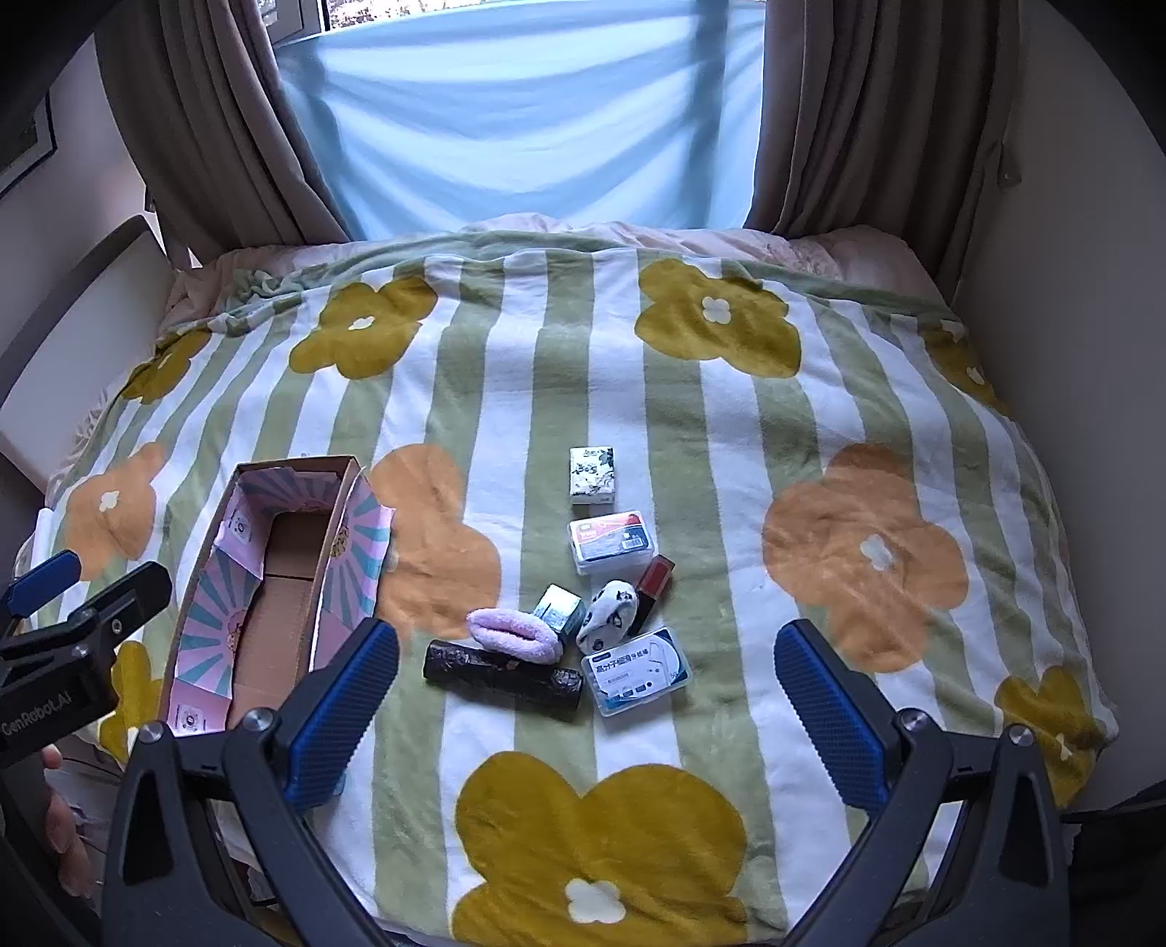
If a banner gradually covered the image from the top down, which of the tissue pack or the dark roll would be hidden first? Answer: The tissue pack.
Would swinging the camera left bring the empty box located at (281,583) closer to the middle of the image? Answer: Yes.
